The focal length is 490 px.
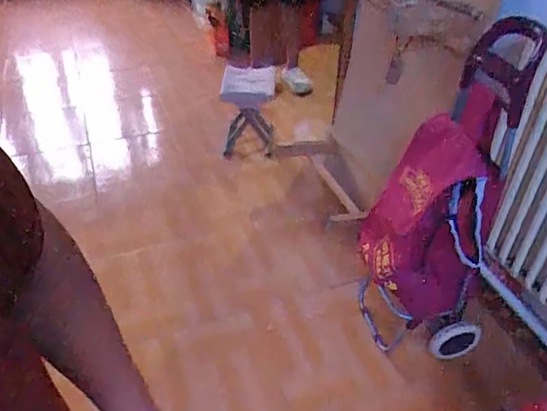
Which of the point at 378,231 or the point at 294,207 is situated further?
the point at 294,207

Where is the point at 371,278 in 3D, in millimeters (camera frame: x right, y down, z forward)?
(270, 201, 1354)

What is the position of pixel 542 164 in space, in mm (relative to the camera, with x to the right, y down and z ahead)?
(633, -97, 1157)

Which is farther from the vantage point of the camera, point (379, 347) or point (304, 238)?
point (304, 238)

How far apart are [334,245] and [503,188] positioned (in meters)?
0.510

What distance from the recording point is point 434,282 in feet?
4.093

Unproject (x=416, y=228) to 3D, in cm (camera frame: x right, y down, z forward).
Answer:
(34.5, 5.6, 118.8)

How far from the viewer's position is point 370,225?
1324mm

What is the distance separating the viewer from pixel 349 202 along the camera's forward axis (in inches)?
59.35

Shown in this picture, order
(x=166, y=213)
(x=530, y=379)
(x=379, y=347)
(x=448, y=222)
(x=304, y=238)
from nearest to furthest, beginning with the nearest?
(x=448, y=222)
(x=530, y=379)
(x=379, y=347)
(x=304, y=238)
(x=166, y=213)

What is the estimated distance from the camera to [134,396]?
45.2 centimetres

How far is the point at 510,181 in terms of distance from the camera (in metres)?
1.155

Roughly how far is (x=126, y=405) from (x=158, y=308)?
1.164m

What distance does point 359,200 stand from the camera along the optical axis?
5.221 feet

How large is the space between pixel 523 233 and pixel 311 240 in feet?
2.008

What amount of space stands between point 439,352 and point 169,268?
2.922ft

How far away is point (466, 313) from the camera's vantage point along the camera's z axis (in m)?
1.267

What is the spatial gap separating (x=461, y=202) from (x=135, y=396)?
0.840 meters

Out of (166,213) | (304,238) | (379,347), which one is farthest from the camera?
(166,213)

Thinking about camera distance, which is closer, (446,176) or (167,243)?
(446,176)

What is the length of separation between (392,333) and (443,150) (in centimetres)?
56.2

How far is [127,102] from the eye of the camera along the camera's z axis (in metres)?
2.559

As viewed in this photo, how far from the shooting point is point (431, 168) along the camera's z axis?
108.5 cm
